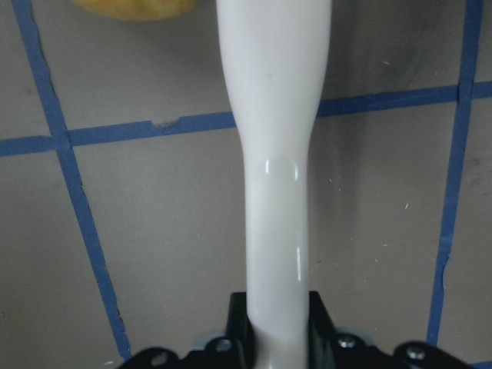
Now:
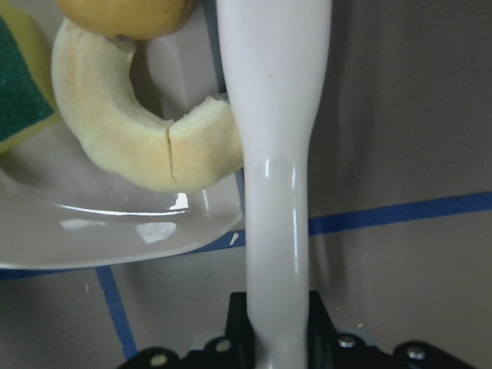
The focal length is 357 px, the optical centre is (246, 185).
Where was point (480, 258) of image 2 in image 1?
[29, 196]
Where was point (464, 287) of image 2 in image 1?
[25, 221]
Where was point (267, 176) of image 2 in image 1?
moved
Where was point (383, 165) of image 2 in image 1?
out of view
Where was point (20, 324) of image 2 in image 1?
out of view
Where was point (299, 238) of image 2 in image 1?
moved
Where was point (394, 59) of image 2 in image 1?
out of view
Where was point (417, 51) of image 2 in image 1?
out of view
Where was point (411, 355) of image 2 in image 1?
on the gripper
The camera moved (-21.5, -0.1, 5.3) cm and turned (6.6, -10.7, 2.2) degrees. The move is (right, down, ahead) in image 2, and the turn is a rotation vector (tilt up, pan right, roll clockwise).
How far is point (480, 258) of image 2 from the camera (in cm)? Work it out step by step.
Match in image 1: (29, 196)
Lens distortion: small
Without the rotation = (29, 196) rotated by (-6.6, 10.7, -2.2) degrees = (111, 241)
Parallax in x = 111 - 480 = -369 px
Pixels from centre = 111 - 246 = -135 px
Depth = (focal length * move right - pixels from centre * move ahead) / parallax = (357 * (-21.5) - (-135) * 5.3) / (-369) = (-7675.5 - (-715.5)) / (-369) = -6960 / (-369) = 18.9 cm
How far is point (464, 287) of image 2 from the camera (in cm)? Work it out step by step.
Match in image 1: (25, 221)
Lens distortion: small
Without the rotation = (25, 221) rotated by (-6.6, 10.7, -2.2) degrees = (108, 265)
Parallax in x = 108 - 464 = -356 px
Pixels from centre = 108 - 246 = -138 px
Depth = (focal length * move right - pixels from centre * move ahead) / parallax = (357 * (-21.5) - (-138) * 5.3) / (-356) = (-7675.5 - (-731.4)) / (-356) = -6944.1 / (-356) = 19.5 cm
